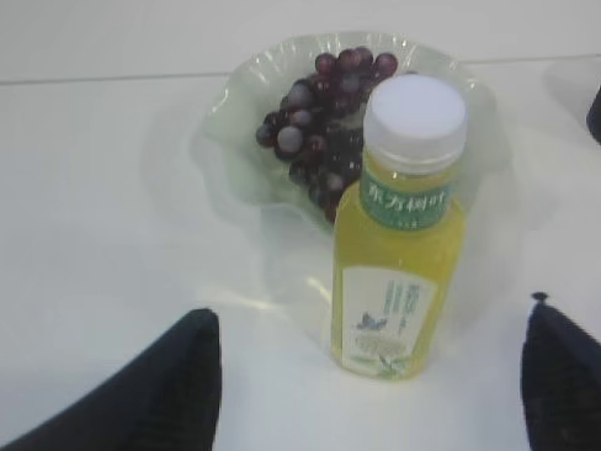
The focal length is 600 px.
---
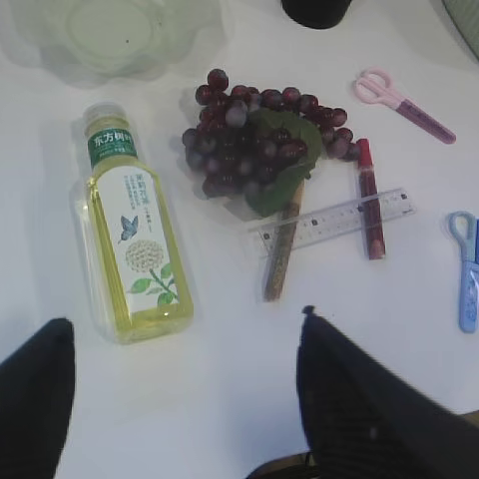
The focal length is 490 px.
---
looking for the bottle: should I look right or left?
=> Left.
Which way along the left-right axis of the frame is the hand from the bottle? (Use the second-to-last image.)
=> Left.
